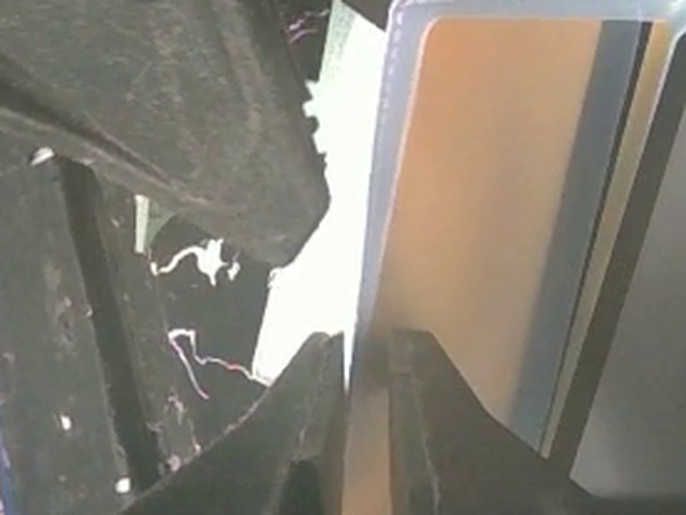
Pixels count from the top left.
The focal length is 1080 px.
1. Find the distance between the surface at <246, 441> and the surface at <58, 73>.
2.0 in.
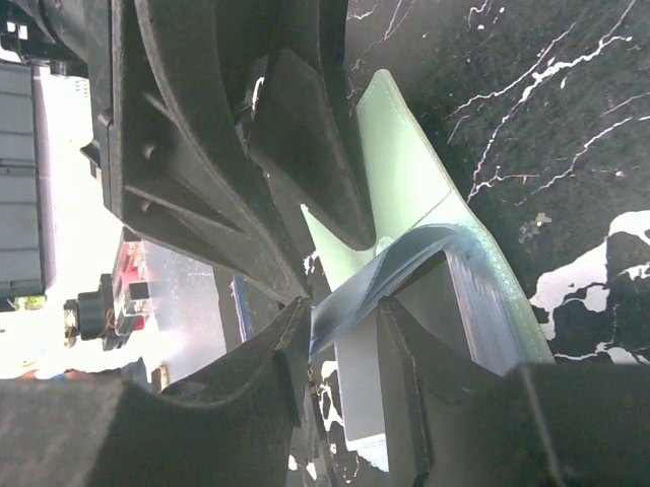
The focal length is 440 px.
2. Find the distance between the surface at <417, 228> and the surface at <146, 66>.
4.1 in.
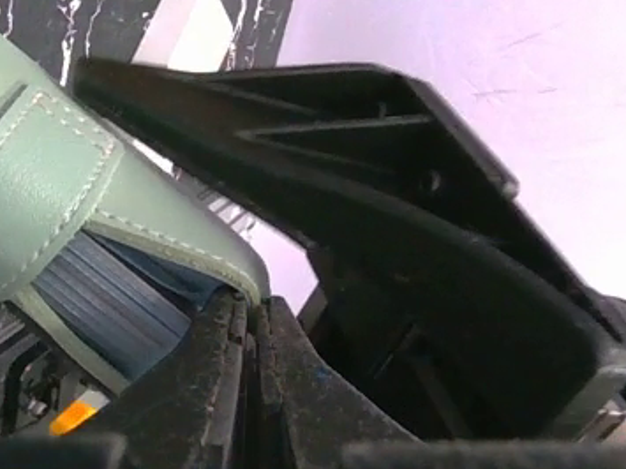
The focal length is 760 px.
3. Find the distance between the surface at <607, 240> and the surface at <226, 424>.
25.9 in.
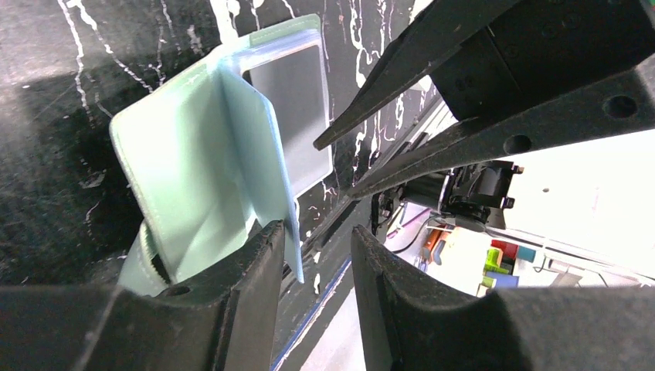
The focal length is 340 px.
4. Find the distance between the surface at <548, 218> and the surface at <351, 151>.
9.4 in.
